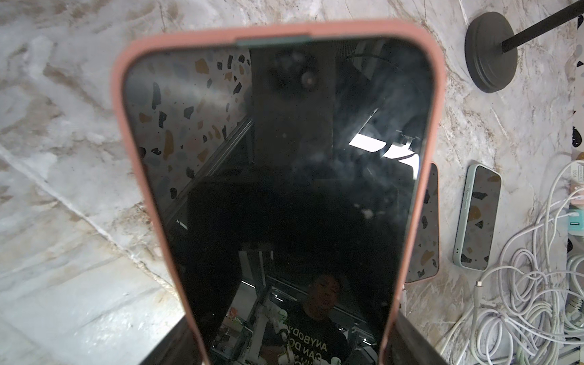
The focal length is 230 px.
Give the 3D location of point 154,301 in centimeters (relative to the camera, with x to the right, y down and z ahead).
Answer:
(-11.8, 9.6, 19.2)

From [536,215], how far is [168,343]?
24.34 inches

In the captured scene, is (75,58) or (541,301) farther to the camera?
(541,301)

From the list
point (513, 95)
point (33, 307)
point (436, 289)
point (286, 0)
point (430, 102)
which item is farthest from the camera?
point (513, 95)

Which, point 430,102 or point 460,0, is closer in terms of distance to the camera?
point 430,102

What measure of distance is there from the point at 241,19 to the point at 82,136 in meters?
0.167

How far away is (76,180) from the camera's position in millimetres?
175

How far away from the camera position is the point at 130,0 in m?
0.192

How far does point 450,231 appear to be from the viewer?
338 millimetres

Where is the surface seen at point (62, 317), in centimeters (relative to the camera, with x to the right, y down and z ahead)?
(-17.4, 9.6, 16.9)

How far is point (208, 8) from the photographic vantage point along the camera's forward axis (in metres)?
0.215

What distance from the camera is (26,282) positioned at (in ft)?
0.531

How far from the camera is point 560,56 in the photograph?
472 millimetres

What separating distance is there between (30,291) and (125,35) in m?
0.196

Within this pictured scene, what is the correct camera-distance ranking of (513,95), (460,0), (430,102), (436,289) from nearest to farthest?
(430,102) → (436,289) → (460,0) → (513,95)

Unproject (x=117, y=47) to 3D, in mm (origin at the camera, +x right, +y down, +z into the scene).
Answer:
(-140, -101, 187)

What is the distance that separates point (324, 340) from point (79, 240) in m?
0.200

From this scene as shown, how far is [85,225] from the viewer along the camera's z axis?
0.176m

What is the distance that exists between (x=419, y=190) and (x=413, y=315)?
1.070 feet

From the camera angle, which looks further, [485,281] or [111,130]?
[485,281]

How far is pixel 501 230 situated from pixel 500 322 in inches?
5.72

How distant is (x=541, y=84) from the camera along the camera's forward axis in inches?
17.39

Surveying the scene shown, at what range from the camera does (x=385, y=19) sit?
296 millimetres
